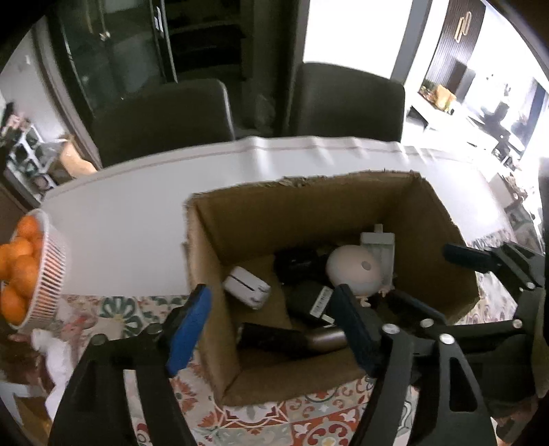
Need depth of the surface at (298, 56) from the camera.
Answer:
0.822 m.
Tell me which of the surface at (110, 173) and the surface at (381, 211) is more distant from the lens.
Answer:
The surface at (110, 173).
Please compute the straight-line distance between the surface at (140, 326) and the surface at (381, 211).
Answer:
0.350 m.
